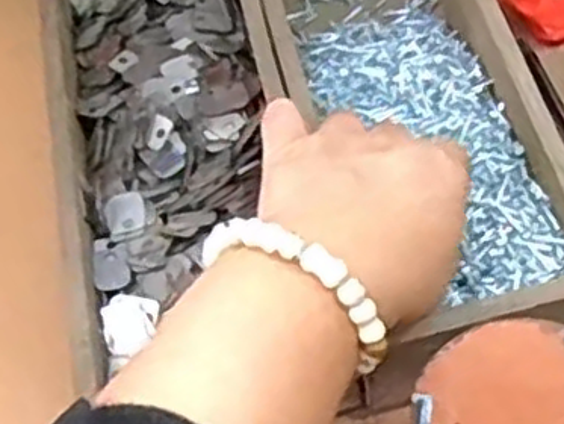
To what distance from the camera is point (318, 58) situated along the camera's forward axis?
46.5 centimetres

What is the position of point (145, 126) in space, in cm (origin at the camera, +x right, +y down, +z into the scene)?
(-5.9, -3.7, 41.8)

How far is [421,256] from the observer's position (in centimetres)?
29.6

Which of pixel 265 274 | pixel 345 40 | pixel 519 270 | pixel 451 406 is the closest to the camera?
pixel 265 274

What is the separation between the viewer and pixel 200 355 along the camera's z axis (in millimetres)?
250

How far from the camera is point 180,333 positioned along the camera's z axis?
258mm

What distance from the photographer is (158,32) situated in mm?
462

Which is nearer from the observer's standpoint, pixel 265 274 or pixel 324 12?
pixel 265 274

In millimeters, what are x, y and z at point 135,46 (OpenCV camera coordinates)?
(-69, -78, 454)

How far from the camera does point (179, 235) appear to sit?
1.282 feet

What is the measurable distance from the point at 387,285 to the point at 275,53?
161 mm

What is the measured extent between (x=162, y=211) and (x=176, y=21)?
0.379ft

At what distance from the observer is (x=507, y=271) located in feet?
1.208

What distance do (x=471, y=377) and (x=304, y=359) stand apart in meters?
0.074

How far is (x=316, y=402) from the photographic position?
25.7 cm

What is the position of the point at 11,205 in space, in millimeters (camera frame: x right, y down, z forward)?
(-128, -3, 463)

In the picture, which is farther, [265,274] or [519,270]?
[519,270]

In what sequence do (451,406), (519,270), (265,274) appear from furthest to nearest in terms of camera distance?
(519,270), (451,406), (265,274)

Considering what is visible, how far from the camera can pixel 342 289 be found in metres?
0.265

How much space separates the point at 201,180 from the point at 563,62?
0.206 meters

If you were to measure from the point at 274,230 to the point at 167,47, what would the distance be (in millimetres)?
203

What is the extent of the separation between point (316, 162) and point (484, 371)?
0.090 meters
